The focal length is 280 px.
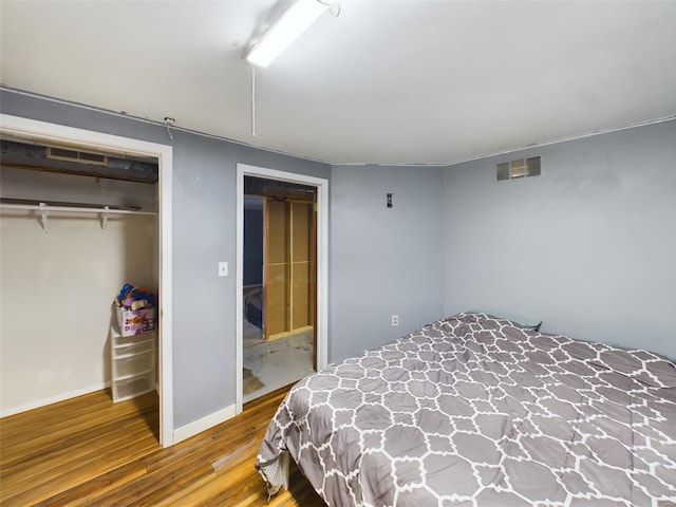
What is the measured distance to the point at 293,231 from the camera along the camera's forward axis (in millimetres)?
3795

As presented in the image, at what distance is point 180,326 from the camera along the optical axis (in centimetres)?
209

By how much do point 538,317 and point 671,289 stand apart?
0.82 metres

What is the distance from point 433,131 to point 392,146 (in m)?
0.42

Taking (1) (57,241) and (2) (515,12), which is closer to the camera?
(2) (515,12)

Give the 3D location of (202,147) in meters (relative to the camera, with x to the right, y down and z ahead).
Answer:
(-1.06, -0.83, 2.17)

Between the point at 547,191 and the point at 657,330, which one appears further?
the point at 547,191

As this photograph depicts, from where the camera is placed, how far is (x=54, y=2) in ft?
3.16

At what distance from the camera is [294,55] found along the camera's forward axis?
1229 mm

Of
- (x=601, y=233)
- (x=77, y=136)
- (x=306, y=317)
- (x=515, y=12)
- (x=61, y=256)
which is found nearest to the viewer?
(x=515, y=12)

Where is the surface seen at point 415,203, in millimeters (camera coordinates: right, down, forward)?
(870, -562, 3107)

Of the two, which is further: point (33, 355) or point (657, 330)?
point (33, 355)

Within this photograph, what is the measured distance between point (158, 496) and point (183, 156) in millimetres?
2213

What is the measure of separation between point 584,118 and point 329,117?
176cm

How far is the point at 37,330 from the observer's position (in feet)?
8.04

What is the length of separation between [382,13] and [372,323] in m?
2.68

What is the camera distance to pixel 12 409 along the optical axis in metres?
2.35

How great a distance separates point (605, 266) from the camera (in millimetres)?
2133

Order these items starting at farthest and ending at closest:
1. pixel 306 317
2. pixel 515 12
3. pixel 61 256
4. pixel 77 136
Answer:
pixel 306 317 → pixel 61 256 → pixel 77 136 → pixel 515 12

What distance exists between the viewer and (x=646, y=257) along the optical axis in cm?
198

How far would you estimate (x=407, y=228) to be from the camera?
3.09 metres

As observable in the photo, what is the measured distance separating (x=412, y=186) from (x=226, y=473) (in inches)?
117

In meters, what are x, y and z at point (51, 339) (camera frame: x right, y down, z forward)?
(-2.59, 0.78, 2.51)
